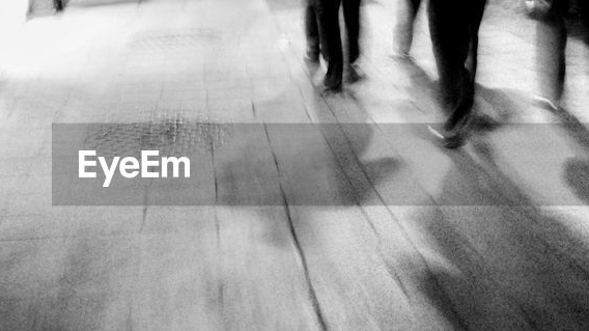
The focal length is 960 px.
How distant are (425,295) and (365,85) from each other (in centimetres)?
369

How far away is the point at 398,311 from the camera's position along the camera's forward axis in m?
3.64

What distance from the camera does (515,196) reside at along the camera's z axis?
15.9 feet

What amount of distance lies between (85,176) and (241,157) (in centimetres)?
92

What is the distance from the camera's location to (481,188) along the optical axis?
4983mm

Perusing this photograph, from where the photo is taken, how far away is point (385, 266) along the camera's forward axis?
160 inches

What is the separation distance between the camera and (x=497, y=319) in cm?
356

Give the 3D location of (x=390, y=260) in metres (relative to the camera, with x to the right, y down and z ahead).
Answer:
(0.41, 0.41, 4.11)

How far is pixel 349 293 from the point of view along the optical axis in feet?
12.5

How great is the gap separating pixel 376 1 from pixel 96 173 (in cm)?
711

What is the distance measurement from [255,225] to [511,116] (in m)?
2.45

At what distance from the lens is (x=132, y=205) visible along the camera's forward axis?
4.88 m

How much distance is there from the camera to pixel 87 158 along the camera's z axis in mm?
5614

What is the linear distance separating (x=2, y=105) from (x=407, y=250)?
12.8 ft

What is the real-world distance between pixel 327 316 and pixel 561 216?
1.52 meters

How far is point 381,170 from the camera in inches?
209

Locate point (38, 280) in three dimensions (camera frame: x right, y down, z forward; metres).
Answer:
(-1.07, 0.48, 3.95)

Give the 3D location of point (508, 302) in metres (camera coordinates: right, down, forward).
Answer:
(0.82, 0.52, 3.69)
